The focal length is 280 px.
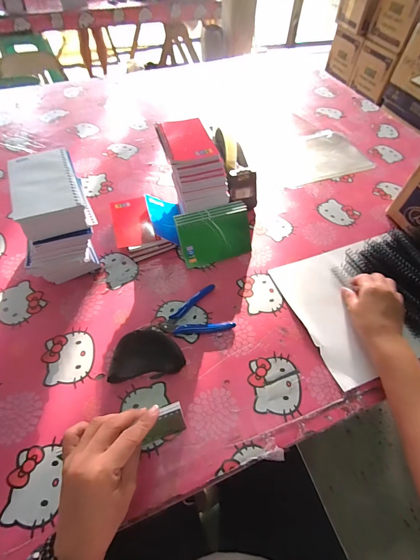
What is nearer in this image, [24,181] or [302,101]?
[24,181]

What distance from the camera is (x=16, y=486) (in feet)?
1.09

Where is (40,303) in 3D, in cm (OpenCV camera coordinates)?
(-28.3, 3.9, 46.5)

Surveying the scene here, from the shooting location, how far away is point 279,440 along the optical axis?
0.36 metres

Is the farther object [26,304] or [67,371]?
[26,304]

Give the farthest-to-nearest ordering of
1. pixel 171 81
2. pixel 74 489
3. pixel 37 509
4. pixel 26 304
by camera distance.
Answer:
pixel 171 81, pixel 26 304, pixel 37 509, pixel 74 489

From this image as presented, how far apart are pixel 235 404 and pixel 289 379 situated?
3.42 inches

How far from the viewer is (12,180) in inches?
14.83

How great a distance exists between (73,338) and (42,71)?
2442mm

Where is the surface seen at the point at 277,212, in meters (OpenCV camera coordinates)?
(0.144, -0.145, 0.597)

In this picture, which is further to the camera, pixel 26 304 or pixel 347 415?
pixel 26 304

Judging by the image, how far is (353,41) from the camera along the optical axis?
5.786 ft

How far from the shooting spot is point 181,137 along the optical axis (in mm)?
489

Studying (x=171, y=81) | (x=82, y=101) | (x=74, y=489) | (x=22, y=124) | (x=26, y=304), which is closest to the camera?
(x=74, y=489)

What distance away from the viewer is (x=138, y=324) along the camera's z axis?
44.8 cm

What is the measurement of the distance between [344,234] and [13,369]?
619mm

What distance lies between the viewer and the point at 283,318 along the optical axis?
18.03 inches

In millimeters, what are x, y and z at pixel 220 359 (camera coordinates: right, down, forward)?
(16, 120, 421)

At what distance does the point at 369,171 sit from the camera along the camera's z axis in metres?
0.68

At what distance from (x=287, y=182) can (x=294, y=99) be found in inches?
17.86

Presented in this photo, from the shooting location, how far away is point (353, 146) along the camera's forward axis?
29.13 inches

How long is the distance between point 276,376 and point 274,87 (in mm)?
972

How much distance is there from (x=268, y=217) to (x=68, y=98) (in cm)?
78.7
